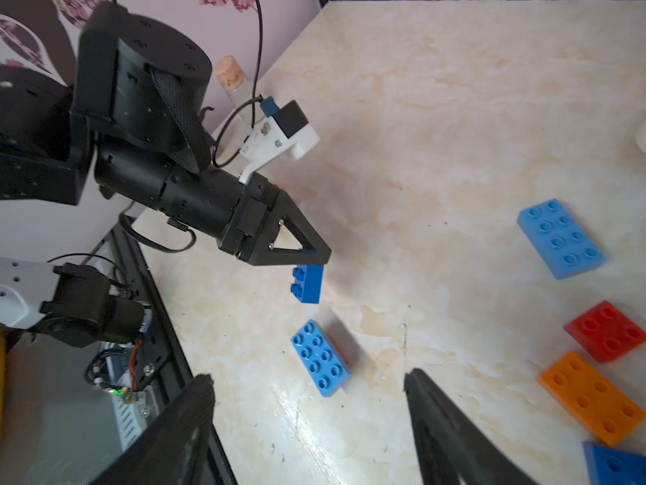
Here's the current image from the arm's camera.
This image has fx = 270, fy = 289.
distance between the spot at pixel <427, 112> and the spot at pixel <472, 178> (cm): 13.4
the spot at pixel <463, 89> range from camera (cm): 40.8
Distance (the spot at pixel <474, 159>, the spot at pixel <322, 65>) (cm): 40.8
